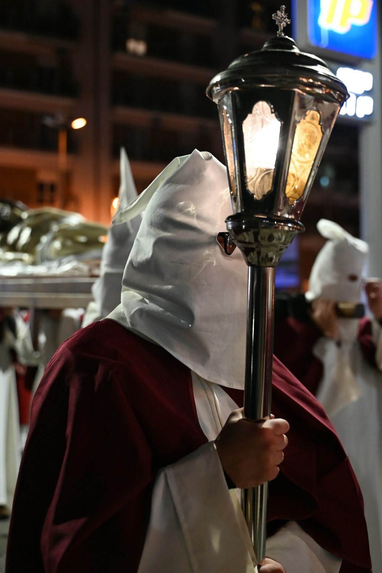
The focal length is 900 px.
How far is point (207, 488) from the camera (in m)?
1.42
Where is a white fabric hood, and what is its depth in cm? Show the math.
Location: (187, 272)
Edge pixels: (173, 160), (201, 376)
Size in the image = √((201 − 173)² + (376 − 160)²) = 218 px
Actual size ≈ 37.4 cm
Depth = focal length × actual size / size in the image = 900 × 37.4 / 218 = 154.4 cm
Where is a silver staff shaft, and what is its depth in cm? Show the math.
Location: (258, 387)
Edge pixels: (258, 561), (260, 268)
Size in the image = √((260 − 258)² + (561 − 268)²) = 293 px
Actual size ≈ 44.0 cm
Depth = focal length × actual size / size in the image = 900 × 44.0 / 293 = 135.2 cm
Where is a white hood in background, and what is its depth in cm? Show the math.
Location: (116, 246)
Edge pixels: (102, 316), (124, 148)
Size in the image = √((124 − 102)² + (316 − 148)²) = 169 px
Actual size ≈ 45.4 cm
Depth = focal length × actual size / size in the image = 900 × 45.4 / 169 = 241.8 cm
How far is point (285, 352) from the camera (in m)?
3.13
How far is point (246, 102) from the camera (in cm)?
128.7
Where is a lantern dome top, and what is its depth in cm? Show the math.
Location: (279, 72)
Edge pixels: (216, 74), (344, 85)
Size in the image = √((344 − 216)² + (85 − 74)²) = 128 px
Actual size ≈ 18.1 cm
Depth = focal length × actual size / size in the image = 900 × 18.1 / 128 = 127.3 cm
